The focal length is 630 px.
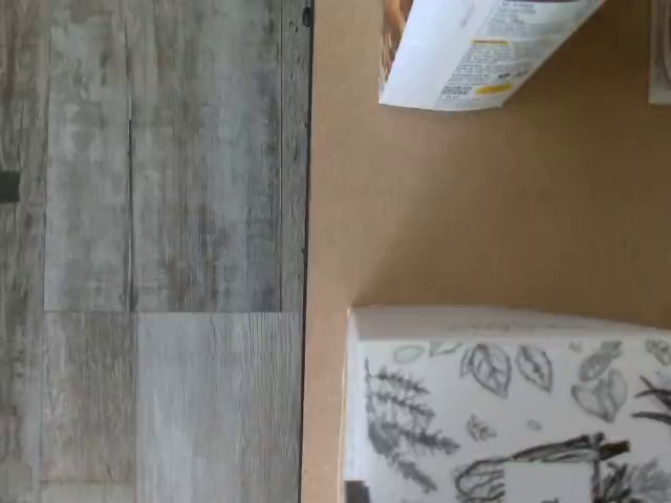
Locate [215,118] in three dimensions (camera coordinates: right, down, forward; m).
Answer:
(-0.075, -0.084, 0.370)

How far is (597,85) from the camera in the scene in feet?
0.985

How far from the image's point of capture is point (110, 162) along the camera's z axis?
1.204 feet

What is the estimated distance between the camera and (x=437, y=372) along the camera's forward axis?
0.116 metres

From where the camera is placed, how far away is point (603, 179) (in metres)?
0.299

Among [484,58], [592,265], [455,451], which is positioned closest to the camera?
[455,451]

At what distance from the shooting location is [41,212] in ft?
1.197

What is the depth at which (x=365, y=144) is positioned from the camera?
297mm

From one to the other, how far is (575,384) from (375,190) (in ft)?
0.626

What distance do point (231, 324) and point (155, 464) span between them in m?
0.089

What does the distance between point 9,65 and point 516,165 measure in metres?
0.291

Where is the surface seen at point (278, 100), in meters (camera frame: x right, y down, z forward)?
(-0.039, -0.096, 0.372)

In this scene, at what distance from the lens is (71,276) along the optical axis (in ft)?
1.193

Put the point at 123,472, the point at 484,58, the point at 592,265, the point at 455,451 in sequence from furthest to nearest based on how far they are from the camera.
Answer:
the point at 123,472, the point at 592,265, the point at 484,58, the point at 455,451

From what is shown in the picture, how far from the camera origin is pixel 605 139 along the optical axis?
0.299 meters

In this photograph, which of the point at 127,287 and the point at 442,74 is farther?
the point at 127,287

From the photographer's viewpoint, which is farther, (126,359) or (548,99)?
(126,359)

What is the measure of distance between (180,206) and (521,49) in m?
0.220

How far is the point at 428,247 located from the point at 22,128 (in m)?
0.246

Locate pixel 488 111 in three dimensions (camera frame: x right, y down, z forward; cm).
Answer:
(6.8, -7.1, 29.8)

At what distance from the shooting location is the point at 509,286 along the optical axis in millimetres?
295
